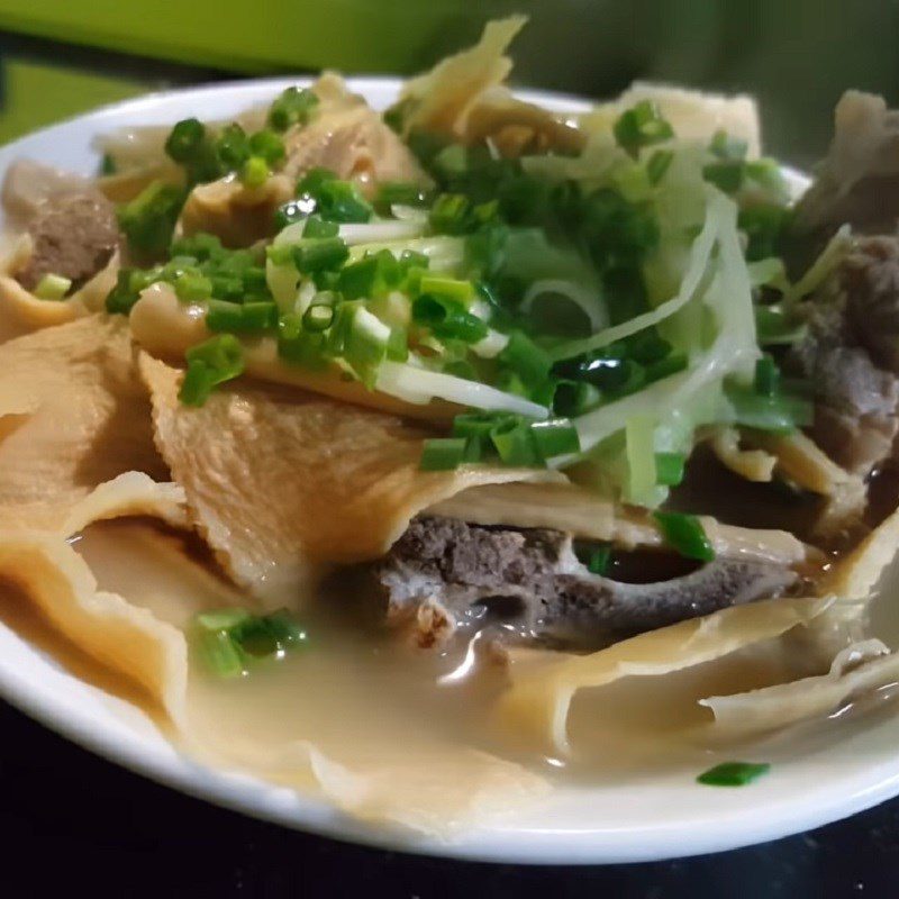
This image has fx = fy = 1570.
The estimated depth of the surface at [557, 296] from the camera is 31.6 cm.
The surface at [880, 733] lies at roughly 26.4 cm from the camera.
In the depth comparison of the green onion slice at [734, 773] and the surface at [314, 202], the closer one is the green onion slice at [734, 773].
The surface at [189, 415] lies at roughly 28.6 cm from the camera.
